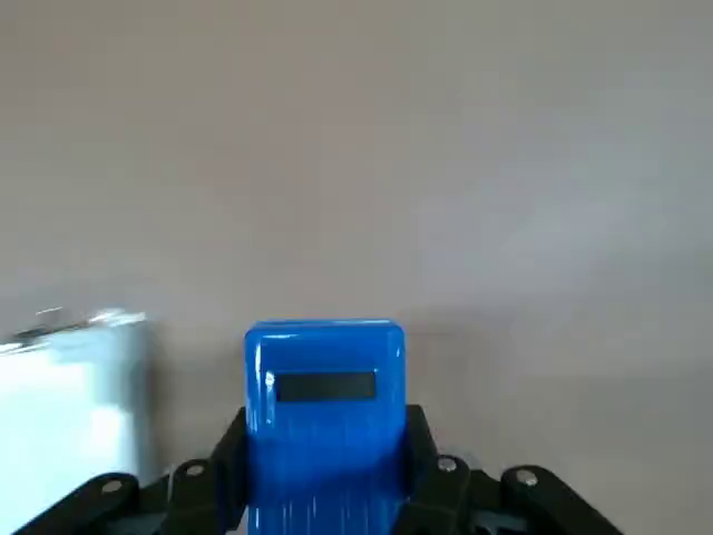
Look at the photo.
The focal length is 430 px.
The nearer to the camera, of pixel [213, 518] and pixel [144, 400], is pixel [213, 518].
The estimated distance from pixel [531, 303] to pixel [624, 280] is 5 cm.
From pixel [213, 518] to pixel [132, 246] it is 20 cm.
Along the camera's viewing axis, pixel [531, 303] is 22 cm out.
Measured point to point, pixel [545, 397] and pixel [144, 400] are 21 cm apart.
